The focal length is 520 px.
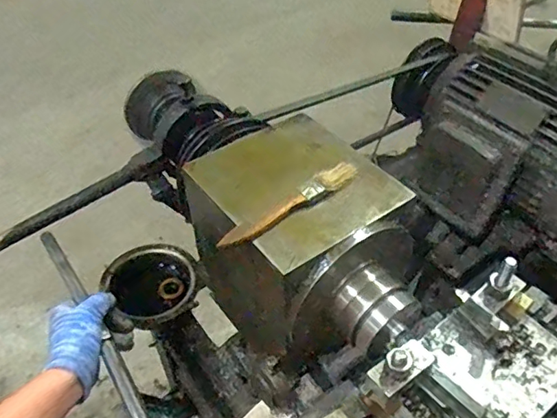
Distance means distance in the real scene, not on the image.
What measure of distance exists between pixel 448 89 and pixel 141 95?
414 millimetres

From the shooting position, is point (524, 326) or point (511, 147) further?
point (511, 147)

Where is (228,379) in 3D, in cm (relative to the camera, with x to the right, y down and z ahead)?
(-6.6, 22.5, 68.4)

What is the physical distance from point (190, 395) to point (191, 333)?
85mm

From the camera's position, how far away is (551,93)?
62.3 cm

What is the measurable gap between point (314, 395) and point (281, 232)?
0.184 meters

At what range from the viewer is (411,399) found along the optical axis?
43.3cm

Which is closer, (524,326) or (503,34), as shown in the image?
(524,326)

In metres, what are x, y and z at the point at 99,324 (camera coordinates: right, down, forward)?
(-0.187, 0.122, 0.545)

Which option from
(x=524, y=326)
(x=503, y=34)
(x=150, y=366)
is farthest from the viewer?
(x=150, y=366)

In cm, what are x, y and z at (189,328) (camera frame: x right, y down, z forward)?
(-12.5, 17.0, 73.3)

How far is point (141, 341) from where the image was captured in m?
1.453

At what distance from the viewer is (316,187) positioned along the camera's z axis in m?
0.476

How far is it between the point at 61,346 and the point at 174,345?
0.232 meters

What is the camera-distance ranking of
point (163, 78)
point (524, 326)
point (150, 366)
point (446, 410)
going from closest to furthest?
point (446, 410)
point (524, 326)
point (163, 78)
point (150, 366)

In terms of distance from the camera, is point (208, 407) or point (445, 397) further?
point (208, 407)

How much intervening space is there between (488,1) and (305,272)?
0.682 m

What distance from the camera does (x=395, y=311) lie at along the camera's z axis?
445mm

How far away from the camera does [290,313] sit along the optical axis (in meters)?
0.449

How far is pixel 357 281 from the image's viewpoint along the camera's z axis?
46.3 centimetres

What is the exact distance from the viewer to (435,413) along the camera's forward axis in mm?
425

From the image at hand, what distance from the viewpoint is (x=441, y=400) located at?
0.427m

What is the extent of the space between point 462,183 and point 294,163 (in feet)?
0.755
